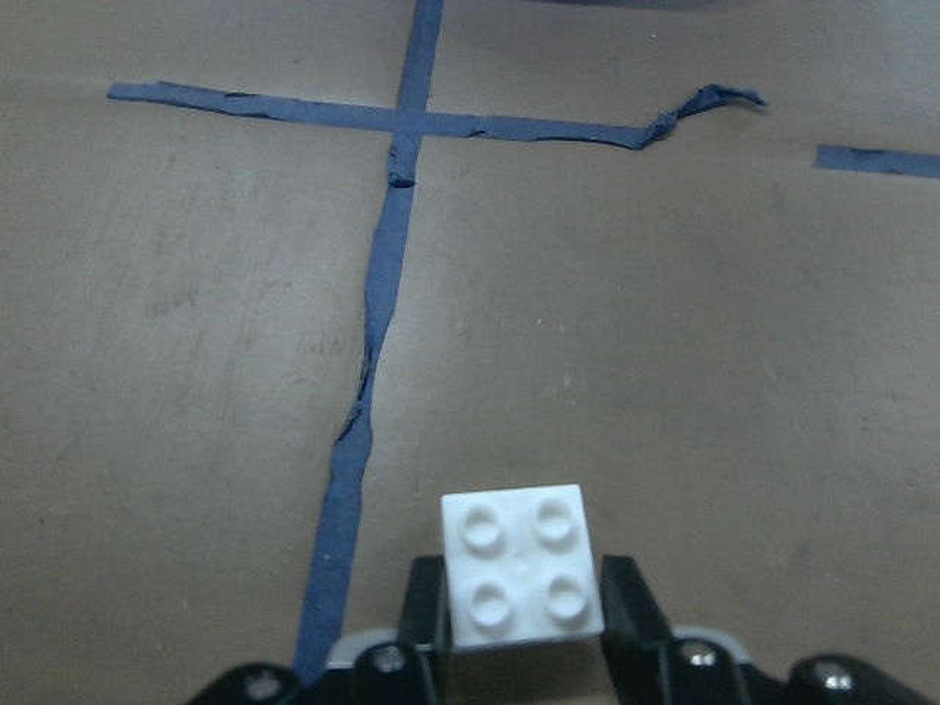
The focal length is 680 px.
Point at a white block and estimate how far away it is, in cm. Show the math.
Pixel: (517, 544)
Edges: (514, 489), (528, 640)
Size in pixels = sqrt((528 - 514)^2 + (640 - 489)^2) = 152 px
Actual size: about 3.1 cm
Distance = focal length * actual size / size in pixels = 680 * 3.1 / 152 = 13.9 cm
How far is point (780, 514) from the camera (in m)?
0.173
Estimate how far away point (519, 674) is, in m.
0.155
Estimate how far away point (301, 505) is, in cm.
17.2
